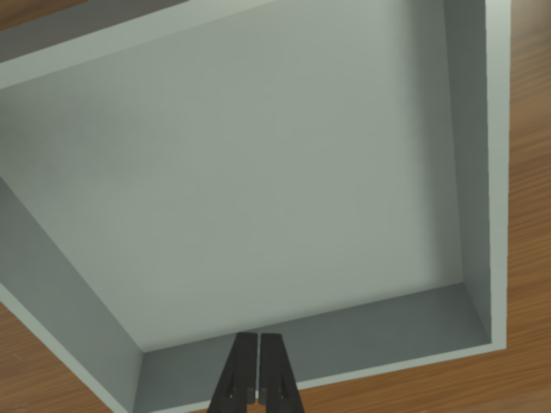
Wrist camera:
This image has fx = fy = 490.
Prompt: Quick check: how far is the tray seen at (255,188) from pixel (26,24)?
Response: Roughly 11.3 cm.

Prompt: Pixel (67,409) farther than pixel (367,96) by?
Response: Roughly 15.0 cm.

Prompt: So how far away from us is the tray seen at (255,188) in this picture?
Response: Roughly 23.0 cm.

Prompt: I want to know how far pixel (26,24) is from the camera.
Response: Roughly 17.8 cm.

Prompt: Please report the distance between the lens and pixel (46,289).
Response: Roughly 23.1 cm.

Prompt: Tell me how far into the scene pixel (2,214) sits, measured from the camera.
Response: Roughly 21.5 cm.

